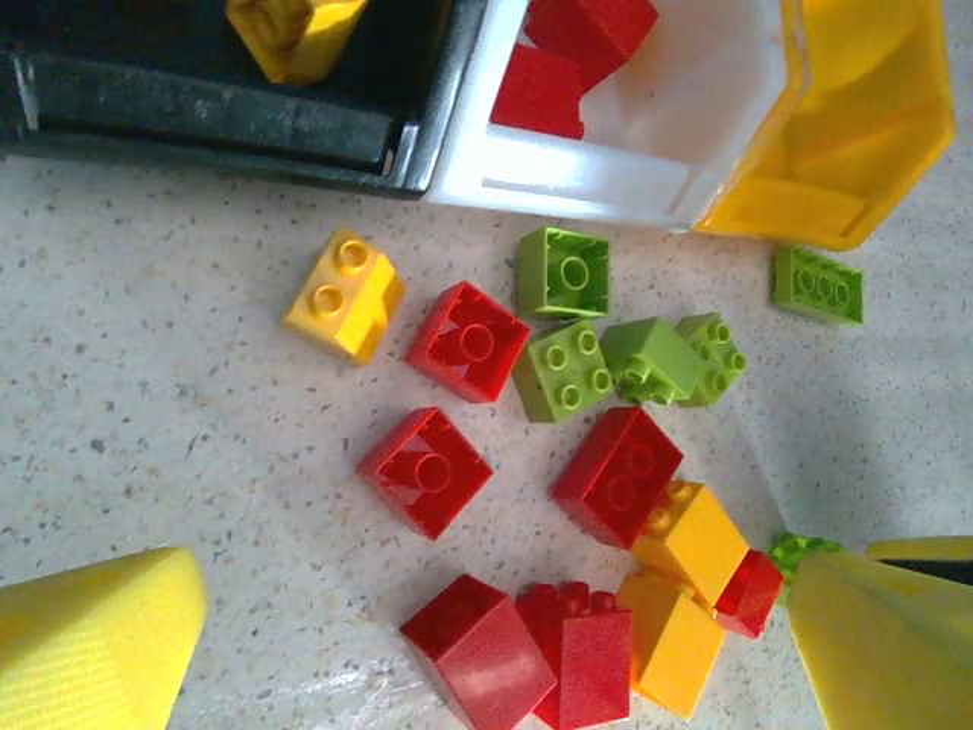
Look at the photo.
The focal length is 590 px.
Input: As pictured, are the gripper fingers to the left or the right of the yellow-orange lego at (353, 292)?
Output: right
Input: Versus the black container at (107, 79), is the yellow-orange lego at (353, 292) further right or further left in the image?
Output: right
Input: Using the black container at (107, 79) as the baseline, is the yellow brick at (677, 645) farther from the camera or closer to it?
Output: farther
Input: Horizontally in the photo, is the path from the yellow-orange lego at (353, 292) to the yellow brick at (677, 645) to the right or to the left?
Output: right
Input: Taking the red lego at (467, 345) as the reference, is the black container at (107, 79) closer or farther from the camera's point of view?
Output: closer
Input: Toward which side of the frame must the black container at (107, 79) be moved to get to the red lego at (467, 345)? Say left or right.
Output: right
Input: Looking at the frame, which way is the black container at (107, 79) from the yellow-orange lego at (353, 292), up or down?
Output: up
